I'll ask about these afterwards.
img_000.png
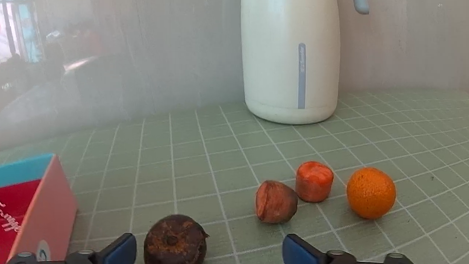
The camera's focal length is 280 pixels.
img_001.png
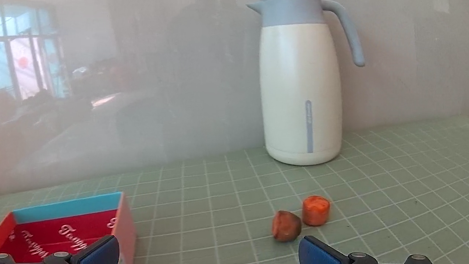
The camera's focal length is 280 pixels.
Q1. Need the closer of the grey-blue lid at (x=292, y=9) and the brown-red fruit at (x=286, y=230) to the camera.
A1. The brown-red fruit

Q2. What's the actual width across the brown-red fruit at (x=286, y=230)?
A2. 29 mm

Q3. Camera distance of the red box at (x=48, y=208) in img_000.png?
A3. 168 mm

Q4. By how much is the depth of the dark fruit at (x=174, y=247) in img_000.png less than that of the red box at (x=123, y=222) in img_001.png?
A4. 107 mm

